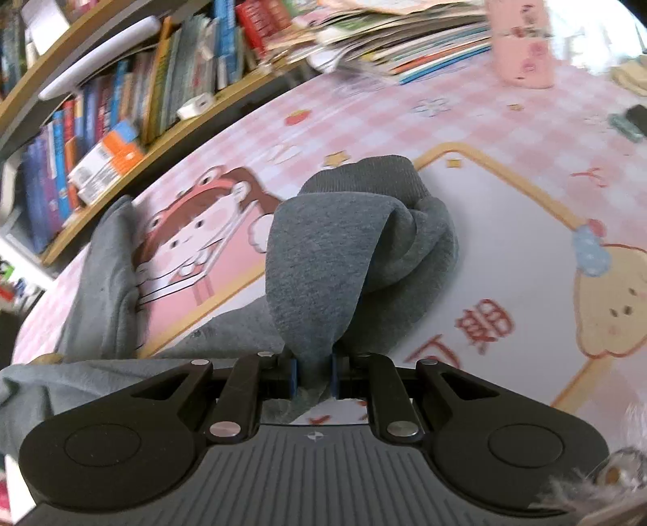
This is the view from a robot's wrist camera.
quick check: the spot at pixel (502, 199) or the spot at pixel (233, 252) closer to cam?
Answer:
the spot at pixel (502, 199)
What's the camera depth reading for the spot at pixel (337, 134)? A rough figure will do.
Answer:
30 cm
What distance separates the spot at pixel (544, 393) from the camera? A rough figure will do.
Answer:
11 cm
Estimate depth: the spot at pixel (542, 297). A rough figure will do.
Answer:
13 cm
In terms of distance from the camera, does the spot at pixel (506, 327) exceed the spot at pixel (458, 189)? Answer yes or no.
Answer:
no
